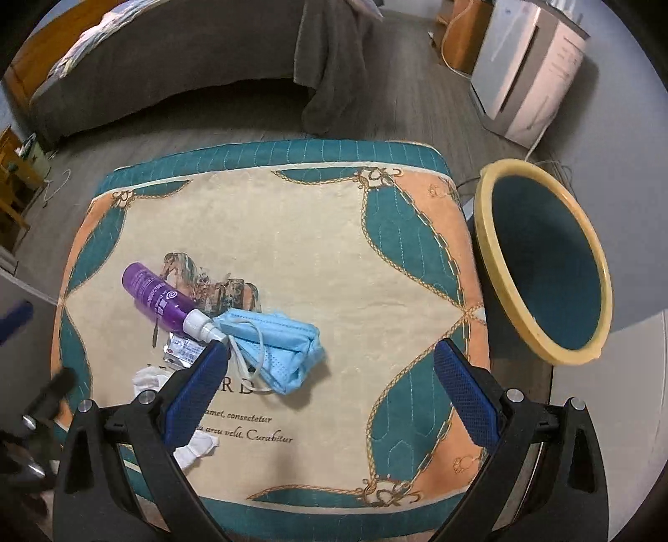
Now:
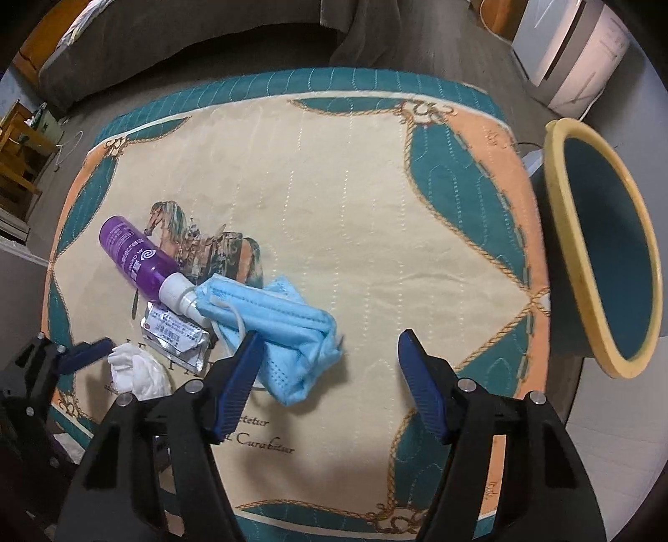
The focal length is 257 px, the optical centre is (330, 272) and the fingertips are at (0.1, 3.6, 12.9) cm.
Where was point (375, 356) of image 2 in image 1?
[346, 364]
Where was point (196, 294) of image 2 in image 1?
[214, 324]
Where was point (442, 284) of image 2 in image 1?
[392, 309]
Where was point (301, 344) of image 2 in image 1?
[297, 345]
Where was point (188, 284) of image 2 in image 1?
[206, 318]
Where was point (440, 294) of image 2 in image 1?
[391, 316]
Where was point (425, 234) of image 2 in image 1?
[378, 274]
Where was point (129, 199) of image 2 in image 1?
[142, 248]
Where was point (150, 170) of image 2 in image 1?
[159, 224]
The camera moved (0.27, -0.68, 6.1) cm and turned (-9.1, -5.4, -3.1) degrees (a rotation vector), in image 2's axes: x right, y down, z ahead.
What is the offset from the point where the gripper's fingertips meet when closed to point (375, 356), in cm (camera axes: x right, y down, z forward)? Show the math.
In image 1: (346, 364)
Lens distortion: small
With the camera's turn undone = (346, 364) rotated by (9.1, 5.4, 3.1) degrees = (366, 322)
Disparity in y = 322 - 356 = -34 px
Pixels from centre = 322 - 272 = 50 px
Depth = (focal length * move down - pixels from centre * move ahead) / disparity = (257 * (-0.68) - 50 * 6.1) / (-34) = (-174.76 - 305) / (-34) = -479.76 / (-34) = 14.1 cm
Right of the camera: about 2.6 cm
Down from the camera: about 4.8 cm
From the fingertips = (right, down, depth) - fingertips = (2.6, 4.8, 14.1) - (0.1, 3.6, 12.9) = (2.5, 1.2, 1.2) cm
Would the fingertips close on that exact spot? maybe
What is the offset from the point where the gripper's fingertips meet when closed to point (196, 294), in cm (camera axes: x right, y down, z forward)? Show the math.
In image 1: (214, 324)
Lens distortion: large, but it has little effect on this depth
With the camera's turn undone = (214, 324) rotated by (9.1, 5.4, 3.1) degrees = (242, 276)
Disparity in x = 242 - 196 = 46 px
Pixels from centre = 242 - 330 = -88 px
Depth = (focal length * move right - pixels from centre * move ahead) / disparity = (257 * 0.27 - (-88) * 6.1) / 46 = (69.39 - (-536.8)) / 46 = 606.19 / 46 = 13.2 cm
Right of the camera: about -7.7 cm
Down from the camera: about 1.2 cm
From the fingertips = (right, down, depth) - fingertips = (-7.7, 1.2, 13.2) - (0.1, 3.6, 12.9) = (-7.8, -2.4, 0.3) cm
Would the fingertips close on that exact spot? no
